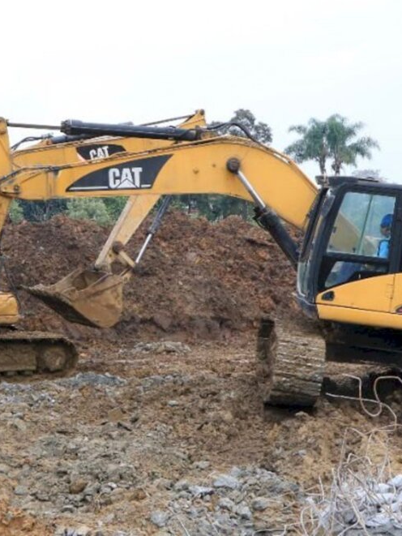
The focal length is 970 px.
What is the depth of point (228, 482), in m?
6.67
